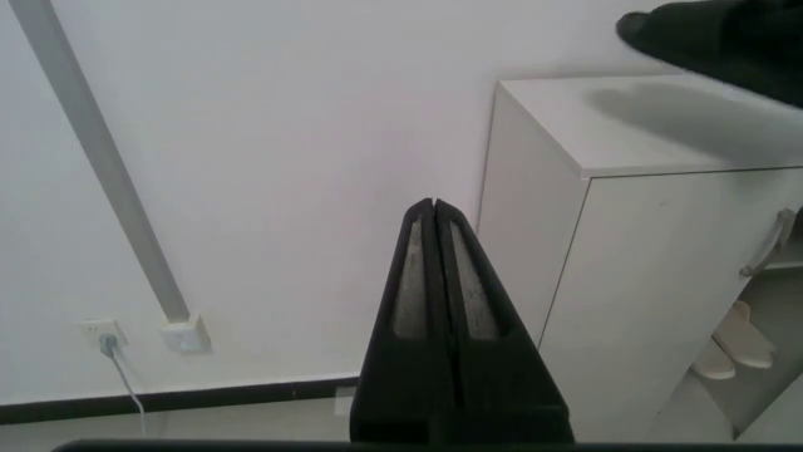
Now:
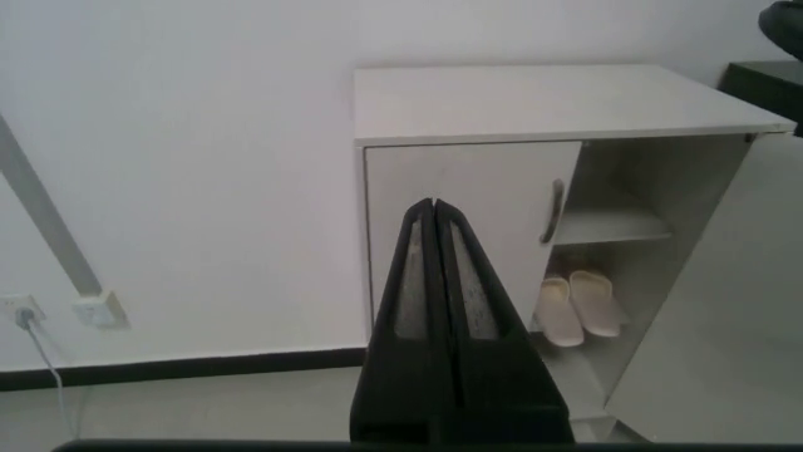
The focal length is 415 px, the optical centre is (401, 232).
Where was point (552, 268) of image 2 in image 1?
hidden
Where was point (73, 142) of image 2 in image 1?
[182, 163]
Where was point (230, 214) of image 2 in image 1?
[336, 235]
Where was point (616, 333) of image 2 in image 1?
[769, 363]
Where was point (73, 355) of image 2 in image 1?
[156, 381]
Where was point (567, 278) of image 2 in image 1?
hidden
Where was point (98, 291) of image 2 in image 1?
[186, 317]
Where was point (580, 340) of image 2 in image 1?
[732, 373]
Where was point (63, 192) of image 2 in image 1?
[165, 216]
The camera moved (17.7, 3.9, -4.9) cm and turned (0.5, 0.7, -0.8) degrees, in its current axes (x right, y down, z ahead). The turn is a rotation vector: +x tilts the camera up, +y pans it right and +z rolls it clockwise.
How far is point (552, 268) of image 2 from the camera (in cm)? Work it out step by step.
Same point in image 1: hidden, so can't triangulate
Depth by eye: about 76.0 cm
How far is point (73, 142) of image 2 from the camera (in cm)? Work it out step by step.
Same point in image 1: (182, 163)
Lens distortion: small
Corrected for the turn = (182, 163) rotated by (-0.5, -0.7, 0.8) degrees = (177, 163)
Shift in x = 177 - 73 = 104 px
Pixels from centre = 177 - 401 = -224 px
Depth = (focal length * move right - pixels from centre * move ahead) / shift = (415 * 17.7 - (-224) * (-4.9)) / 104 = (7345.5 - 1097.6) / 104 = 6247.9 / 104 = 60.1 cm
